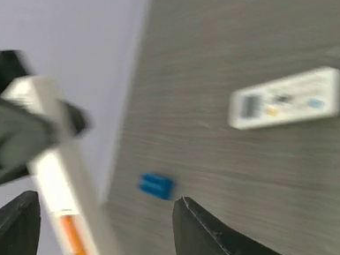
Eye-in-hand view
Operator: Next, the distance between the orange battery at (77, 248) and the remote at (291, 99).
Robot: 11.6 inches
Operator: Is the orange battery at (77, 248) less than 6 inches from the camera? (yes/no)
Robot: No
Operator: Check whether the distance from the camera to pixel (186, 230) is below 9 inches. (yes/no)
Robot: Yes
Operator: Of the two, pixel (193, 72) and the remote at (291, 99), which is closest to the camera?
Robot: The remote at (291, 99)
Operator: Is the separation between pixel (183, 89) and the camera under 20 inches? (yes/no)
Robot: No
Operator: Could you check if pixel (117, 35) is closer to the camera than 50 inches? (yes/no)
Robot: Yes
